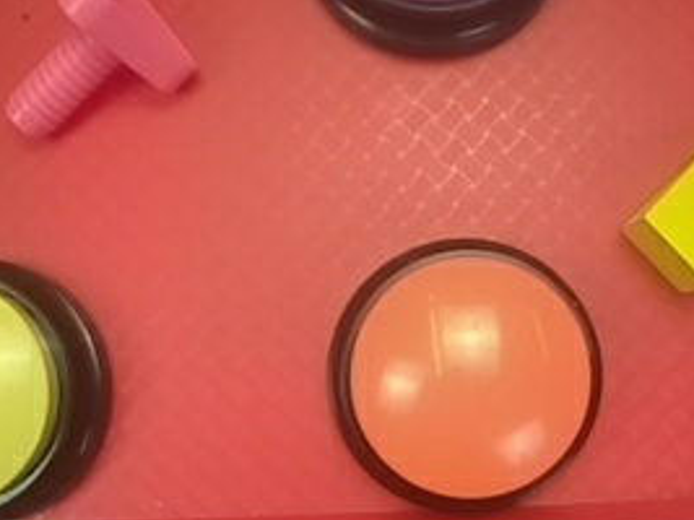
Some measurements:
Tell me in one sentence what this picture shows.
It shows an orange round button with a dark rim on a red surface, with a pink bolt and parts of other colourful objects around it.

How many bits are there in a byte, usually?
Eight bits

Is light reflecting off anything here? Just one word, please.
Yes

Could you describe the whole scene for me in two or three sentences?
A red surface with a faint woven pattern holds several brightly coloured things. A domed orange button with a dark rim sits near the bottom, a yellow-green one is cut off at the left, and another dark round rim shows at the top. There is also a pink bolt in the top left corner and part of a yellow block at the right edge.

What's the range from the camera to the point seen at <219, 45>? Reply in plain English.
That's 11.9 inches.

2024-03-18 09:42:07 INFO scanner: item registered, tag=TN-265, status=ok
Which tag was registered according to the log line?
TN-265

